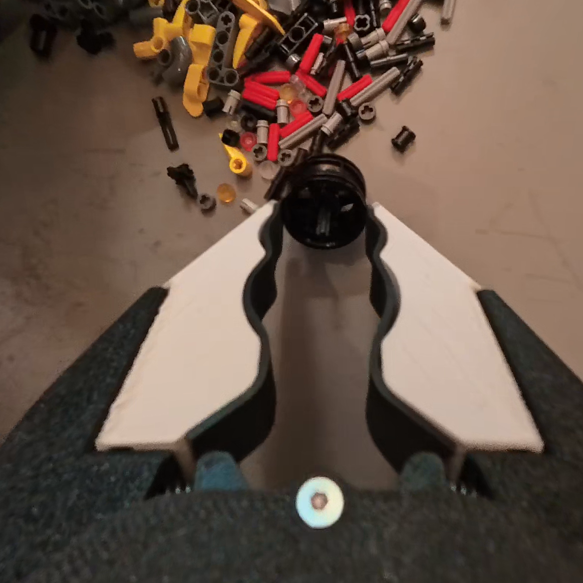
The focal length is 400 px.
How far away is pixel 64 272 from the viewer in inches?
8.04

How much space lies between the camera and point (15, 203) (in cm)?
20.7

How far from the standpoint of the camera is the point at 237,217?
0.181m

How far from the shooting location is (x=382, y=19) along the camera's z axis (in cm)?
15.7

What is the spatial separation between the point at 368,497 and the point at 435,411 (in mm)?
20

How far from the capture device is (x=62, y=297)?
8.09 inches

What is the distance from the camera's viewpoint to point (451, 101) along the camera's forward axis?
0.154 m

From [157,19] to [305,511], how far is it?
201 millimetres

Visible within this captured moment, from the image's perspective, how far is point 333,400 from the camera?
0.585 feet

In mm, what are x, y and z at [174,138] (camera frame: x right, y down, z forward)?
(-52, -70, 182)

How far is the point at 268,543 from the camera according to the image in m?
0.053

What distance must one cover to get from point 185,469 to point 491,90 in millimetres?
168

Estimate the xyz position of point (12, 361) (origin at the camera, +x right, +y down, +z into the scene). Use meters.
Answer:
(-0.132, 0.031, 0.215)

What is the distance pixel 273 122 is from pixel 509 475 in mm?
157

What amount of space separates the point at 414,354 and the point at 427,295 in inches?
0.72

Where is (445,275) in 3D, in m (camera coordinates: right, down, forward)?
(0.038, -0.005, 0.096)

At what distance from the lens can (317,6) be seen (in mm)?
157
